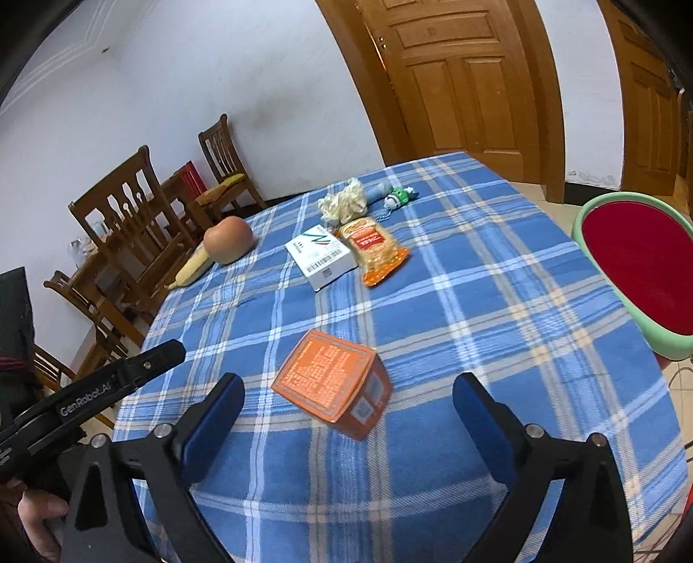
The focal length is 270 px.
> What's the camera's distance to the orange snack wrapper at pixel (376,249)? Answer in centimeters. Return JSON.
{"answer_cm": 23}
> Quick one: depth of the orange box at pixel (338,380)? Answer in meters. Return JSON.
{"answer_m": 0.13}
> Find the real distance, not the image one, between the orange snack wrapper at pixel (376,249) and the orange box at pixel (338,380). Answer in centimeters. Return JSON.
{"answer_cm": 14}
